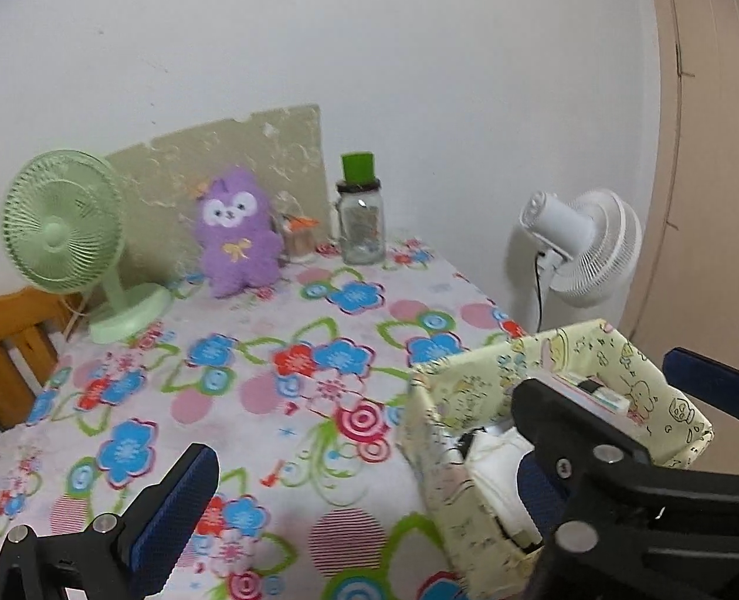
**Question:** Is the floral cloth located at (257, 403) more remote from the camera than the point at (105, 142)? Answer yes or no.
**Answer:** No

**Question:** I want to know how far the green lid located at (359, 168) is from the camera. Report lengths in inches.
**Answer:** Close to 21.5 in.

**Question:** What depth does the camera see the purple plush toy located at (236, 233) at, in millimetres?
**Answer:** It's roughly 545 mm from the lens.

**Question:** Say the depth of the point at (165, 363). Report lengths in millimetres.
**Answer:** 418 mm, roughly.

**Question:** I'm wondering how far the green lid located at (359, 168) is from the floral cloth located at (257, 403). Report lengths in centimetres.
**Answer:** 38.4 cm or so.

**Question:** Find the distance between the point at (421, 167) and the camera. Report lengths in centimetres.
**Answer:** The point at (421, 167) sits about 71.1 cm away.

